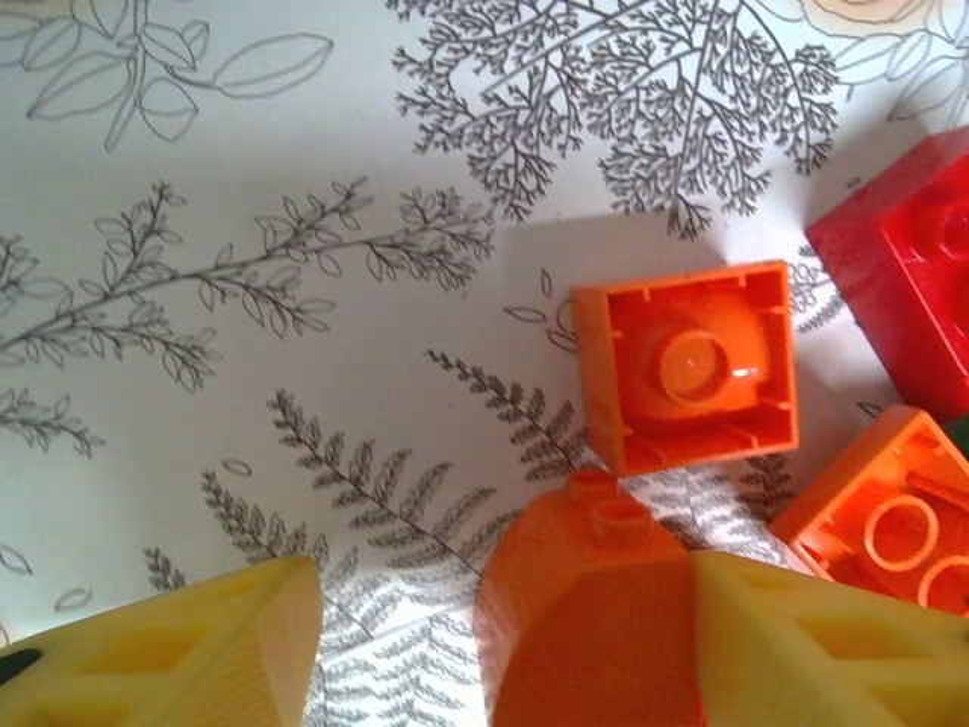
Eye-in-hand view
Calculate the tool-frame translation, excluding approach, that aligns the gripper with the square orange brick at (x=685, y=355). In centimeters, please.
Right: 3.0 centimeters, up: 3.1 centimeters.
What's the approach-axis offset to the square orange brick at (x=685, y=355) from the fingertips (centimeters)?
About 1.9 centimeters.
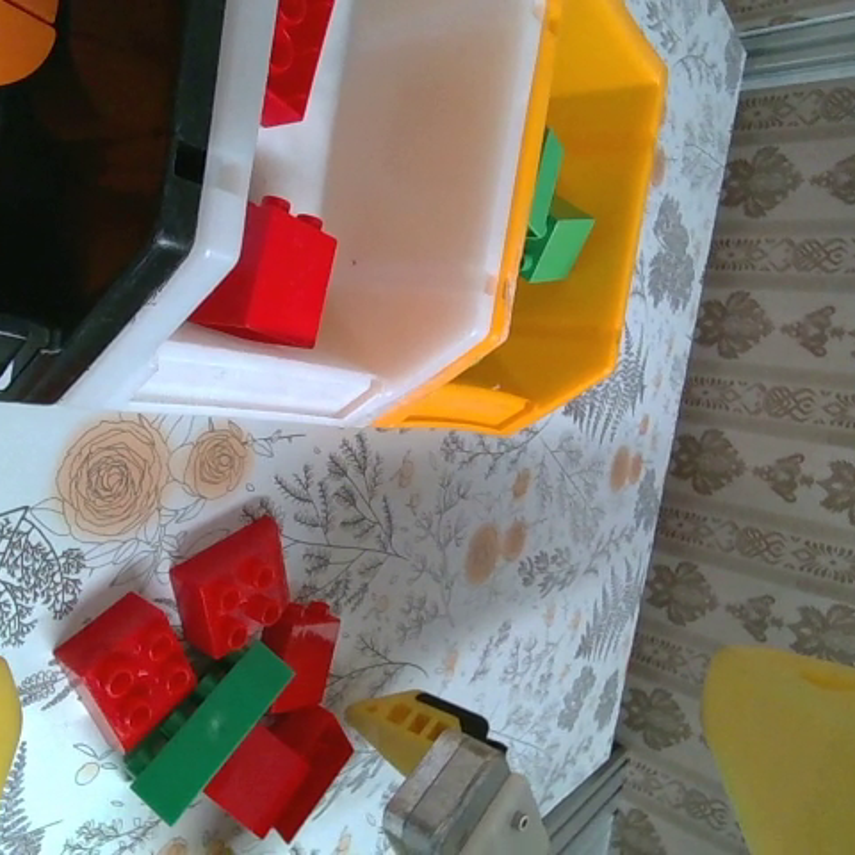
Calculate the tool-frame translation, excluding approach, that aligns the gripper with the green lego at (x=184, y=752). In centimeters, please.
Left: 5.7 centimeters, down: 12.8 centimeters.
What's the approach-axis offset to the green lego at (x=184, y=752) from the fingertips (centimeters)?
About 9.2 centimeters.
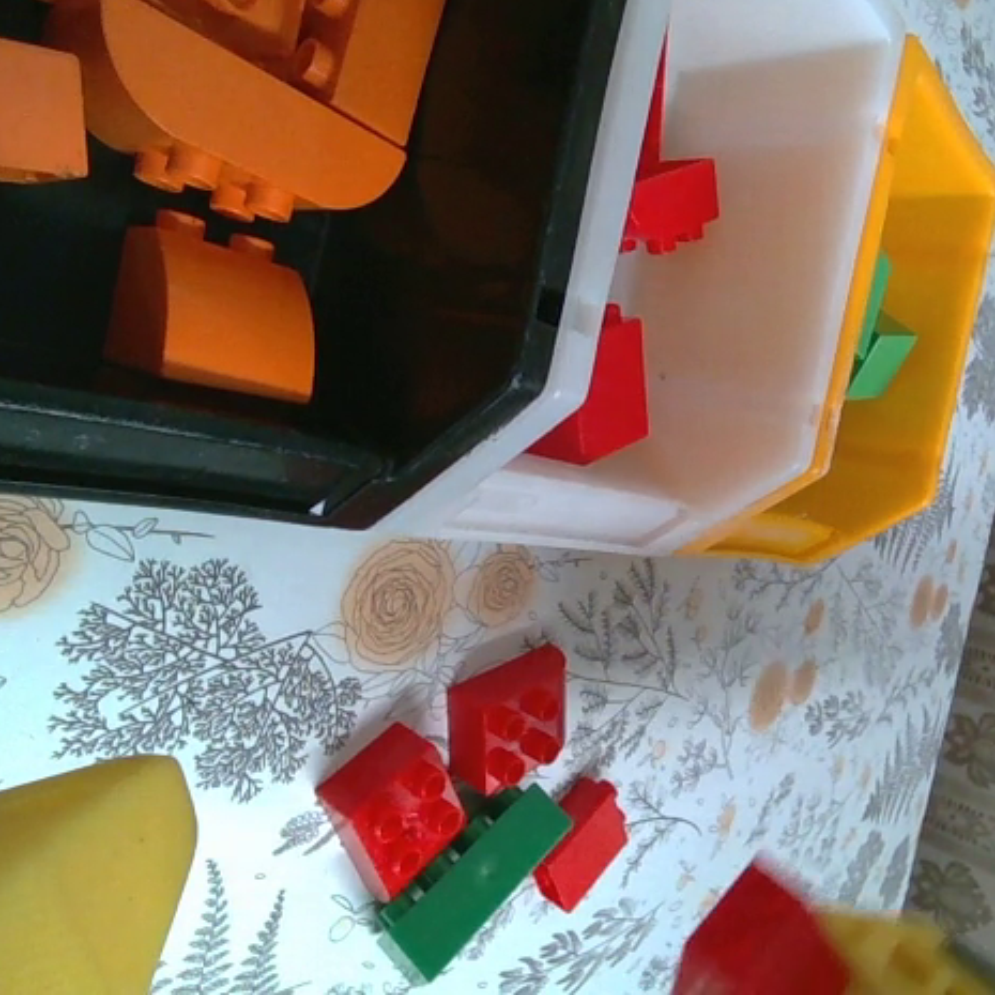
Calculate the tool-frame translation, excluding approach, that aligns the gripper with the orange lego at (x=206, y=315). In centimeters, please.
Left: 7.6 centimeters, up: 3.1 centimeters.
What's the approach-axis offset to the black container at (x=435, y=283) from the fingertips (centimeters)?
About 11.0 centimeters.
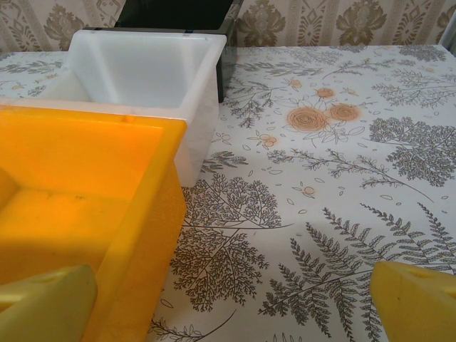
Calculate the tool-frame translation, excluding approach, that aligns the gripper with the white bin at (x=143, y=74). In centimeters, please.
Left: 8.4 centimeters, up: 4.3 centimeters.
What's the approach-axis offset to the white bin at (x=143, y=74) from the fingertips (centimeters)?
About 21.5 centimeters.
